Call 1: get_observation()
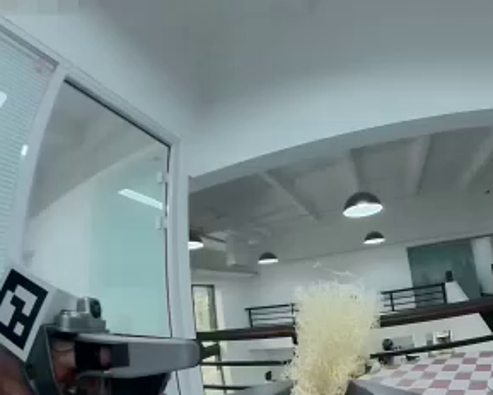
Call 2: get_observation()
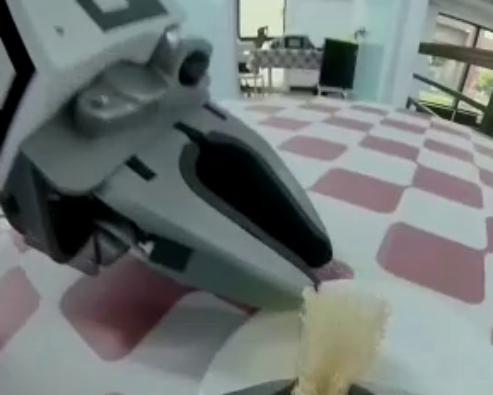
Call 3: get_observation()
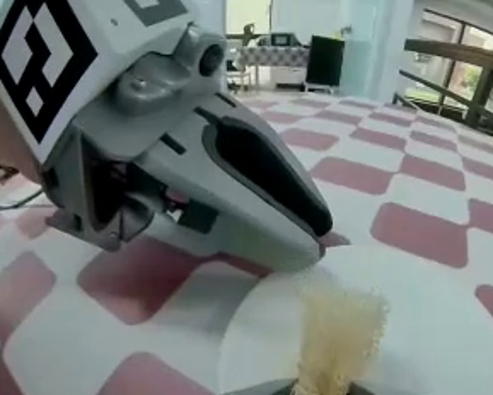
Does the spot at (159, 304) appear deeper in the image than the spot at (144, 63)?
yes
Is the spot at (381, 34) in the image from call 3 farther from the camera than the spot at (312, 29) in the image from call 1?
no
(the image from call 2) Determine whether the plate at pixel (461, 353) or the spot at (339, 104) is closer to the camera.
the plate at pixel (461, 353)
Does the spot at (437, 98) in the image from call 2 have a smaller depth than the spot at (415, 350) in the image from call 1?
no
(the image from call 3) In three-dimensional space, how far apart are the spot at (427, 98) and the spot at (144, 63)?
~4.68 meters
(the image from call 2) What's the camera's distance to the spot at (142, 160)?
~0.10 meters
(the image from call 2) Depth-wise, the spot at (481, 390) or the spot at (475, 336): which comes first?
the spot at (481, 390)
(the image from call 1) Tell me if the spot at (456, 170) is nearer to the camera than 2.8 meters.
no
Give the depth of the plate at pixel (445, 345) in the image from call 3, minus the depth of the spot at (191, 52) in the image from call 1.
-2.31 meters
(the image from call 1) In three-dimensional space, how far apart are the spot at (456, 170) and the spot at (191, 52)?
~5.46 meters
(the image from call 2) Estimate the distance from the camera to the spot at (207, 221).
~0.10 meters
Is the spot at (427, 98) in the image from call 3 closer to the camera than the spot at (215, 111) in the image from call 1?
no
